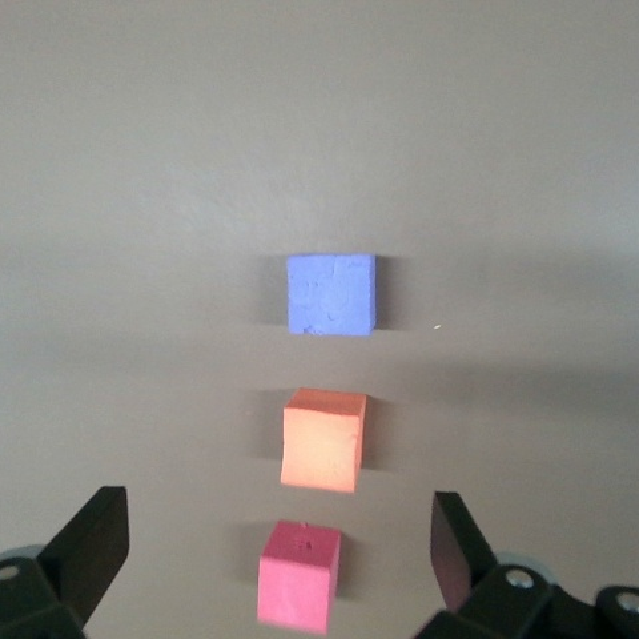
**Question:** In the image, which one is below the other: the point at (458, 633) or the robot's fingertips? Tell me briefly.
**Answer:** The point at (458, 633) appears below the robot's fingertips in the image.

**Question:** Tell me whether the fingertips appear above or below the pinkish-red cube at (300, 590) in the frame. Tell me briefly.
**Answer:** The fingertips appear above the pinkish-red cube at (300, 590) in the frame.

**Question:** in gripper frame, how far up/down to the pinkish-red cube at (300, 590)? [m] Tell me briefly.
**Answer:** Shift 0.174m down.

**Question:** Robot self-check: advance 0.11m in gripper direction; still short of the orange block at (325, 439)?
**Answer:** Yes

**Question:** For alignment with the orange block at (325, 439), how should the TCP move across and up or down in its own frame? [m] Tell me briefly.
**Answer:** It's 0.019m right and 0.038m down in the gripper's frame.

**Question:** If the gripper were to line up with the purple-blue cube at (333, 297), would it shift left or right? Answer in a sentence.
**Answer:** Relative to the end effector, the purple-blue cube at (333, 297) falls on the right.

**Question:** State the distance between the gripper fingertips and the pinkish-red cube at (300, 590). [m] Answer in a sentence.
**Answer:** The separation between the fingertips and the pinkish-red cube at (300, 590) measures 0.294m.

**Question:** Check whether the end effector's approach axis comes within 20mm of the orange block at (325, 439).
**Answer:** No

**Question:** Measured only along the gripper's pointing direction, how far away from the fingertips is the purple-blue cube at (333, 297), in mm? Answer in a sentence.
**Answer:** Ignoring sideways offset, the purple-blue cube at (333, 297) is ahead of the fingertips along the gripper's pointing direction by 214mm.

